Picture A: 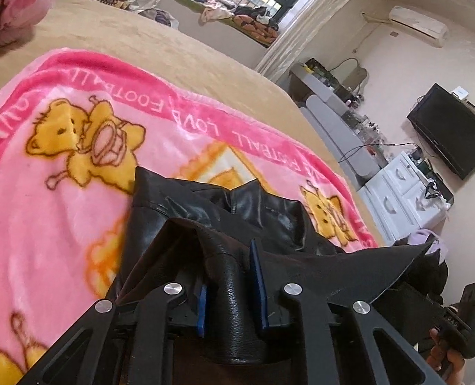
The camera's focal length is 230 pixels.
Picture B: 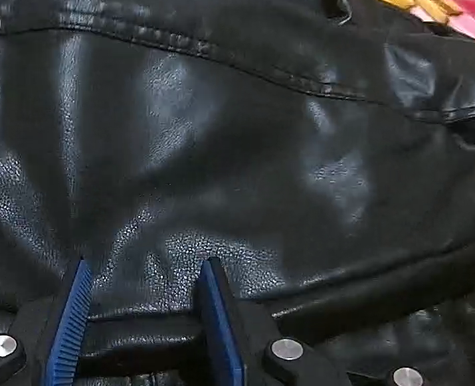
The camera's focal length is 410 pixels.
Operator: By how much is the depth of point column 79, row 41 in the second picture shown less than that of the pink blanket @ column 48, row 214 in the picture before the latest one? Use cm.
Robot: 4.9 centimeters
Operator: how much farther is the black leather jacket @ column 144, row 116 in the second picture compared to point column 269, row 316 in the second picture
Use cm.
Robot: 3.7 centimeters
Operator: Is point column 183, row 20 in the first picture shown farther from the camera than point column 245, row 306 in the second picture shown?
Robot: yes
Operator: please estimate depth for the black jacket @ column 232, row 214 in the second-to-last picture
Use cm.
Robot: 29.3 centimeters
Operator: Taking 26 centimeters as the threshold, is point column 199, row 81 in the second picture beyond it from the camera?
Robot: no
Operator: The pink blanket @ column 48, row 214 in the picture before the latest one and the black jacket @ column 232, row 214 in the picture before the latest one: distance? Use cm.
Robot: 22.7 centimeters
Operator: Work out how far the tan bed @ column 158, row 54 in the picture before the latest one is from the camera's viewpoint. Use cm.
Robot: 68.8 centimeters
